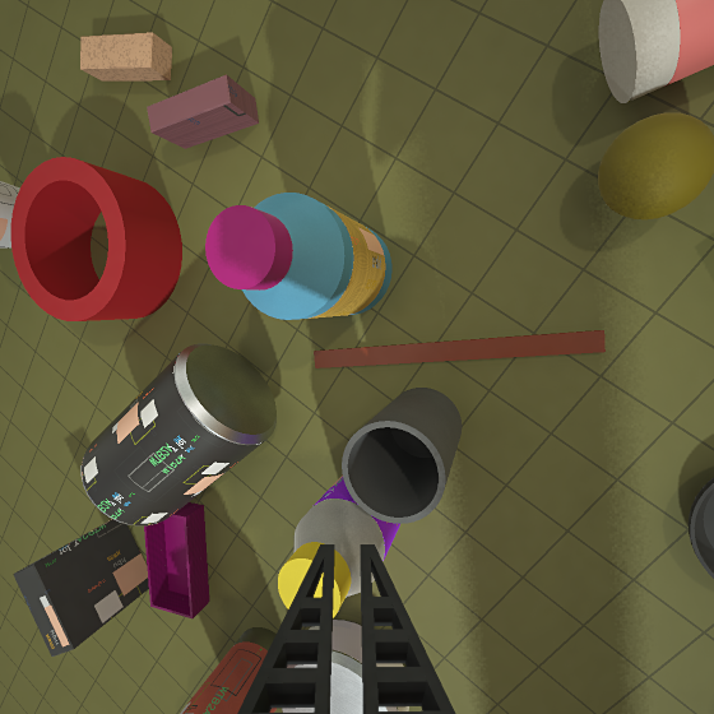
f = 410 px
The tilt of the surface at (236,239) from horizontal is 0°.
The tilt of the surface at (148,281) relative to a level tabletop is 90°.
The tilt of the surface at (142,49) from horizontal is 0°.
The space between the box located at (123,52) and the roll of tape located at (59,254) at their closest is 6.5 centimeters.
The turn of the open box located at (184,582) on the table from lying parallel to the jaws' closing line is 89°.
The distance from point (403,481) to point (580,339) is 12.0 centimeters.
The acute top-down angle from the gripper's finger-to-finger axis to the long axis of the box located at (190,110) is 9°.
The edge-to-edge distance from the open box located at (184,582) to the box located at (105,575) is 1.3 centimeters.
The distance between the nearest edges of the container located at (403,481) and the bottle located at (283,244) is 5.5 centimeters.
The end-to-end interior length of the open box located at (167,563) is 7.8 centimeters.
